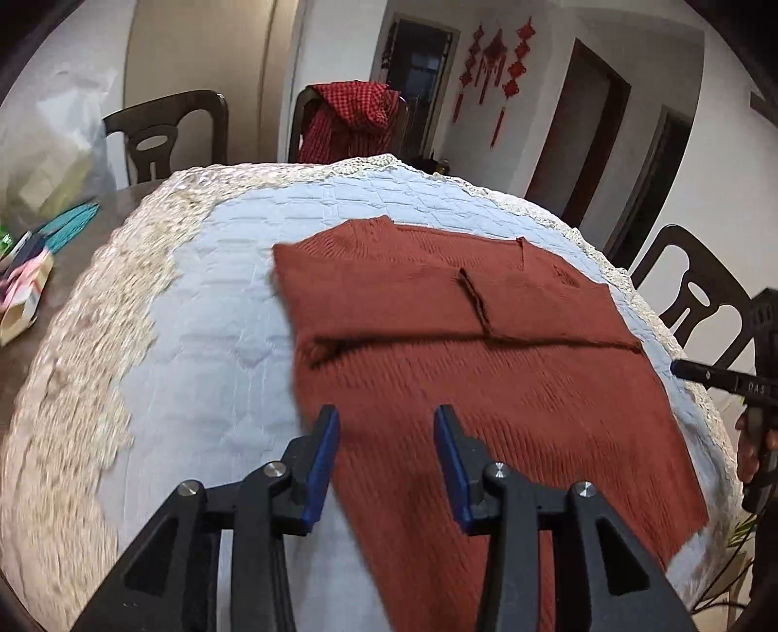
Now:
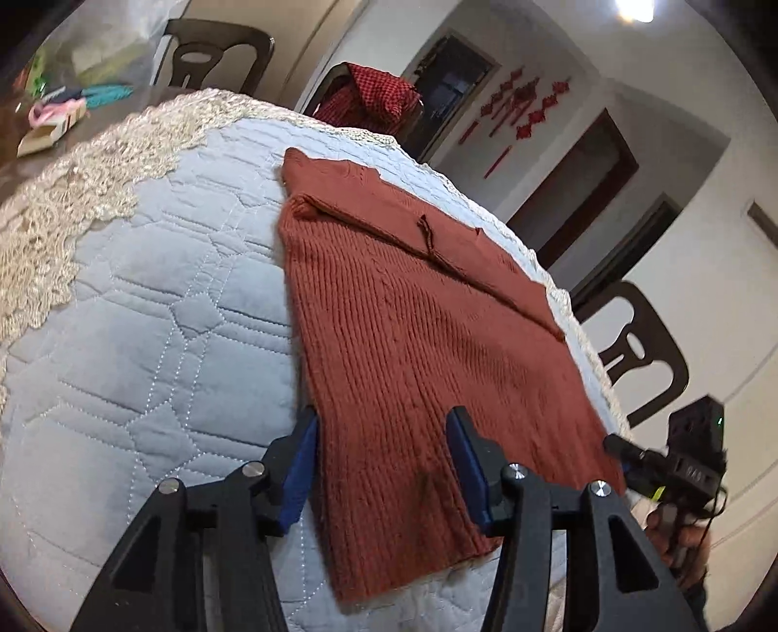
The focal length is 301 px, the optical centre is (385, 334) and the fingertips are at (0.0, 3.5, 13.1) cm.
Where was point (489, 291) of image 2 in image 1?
[560, 341]
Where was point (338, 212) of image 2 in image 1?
[360, 333]
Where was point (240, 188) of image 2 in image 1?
[235, 337]
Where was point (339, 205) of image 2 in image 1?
[359, 323]
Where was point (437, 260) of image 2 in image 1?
[496, 338]
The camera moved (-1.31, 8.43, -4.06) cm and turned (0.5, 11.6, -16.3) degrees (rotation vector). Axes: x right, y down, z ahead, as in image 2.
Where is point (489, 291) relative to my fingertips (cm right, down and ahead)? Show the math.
Same point in image 1: (560, 341)
Lens distortion: too large to triangulate
Depth by eye ≈ 28.1 cm
Right of the camera ≈ 10.3 cm
Down from the camera ≈ -4.2 cm
Offset = (right, down, depth) - fingertips = (10.3, -4.2, 28.1) - (0.0, 3.5, 13.1) = (10.3, -7.7, 15.0) cm
Between the fingers? no
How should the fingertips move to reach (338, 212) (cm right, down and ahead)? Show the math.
Same point in image 1: (360, 333)
Lens distortion: too large to triangulate
Depth by eye ≈ 21.0 cm
Right of the camera ≈ -3.5 cm
Down from the camera ≈ -9.2 cm
Offset = (right, down, depth) - fingertips = (-3.5, -9.2, 21.0) - (0.0, 3.5, 13.1) = (-3.5, -12.7, 7.9) cm
Between the fingers? no
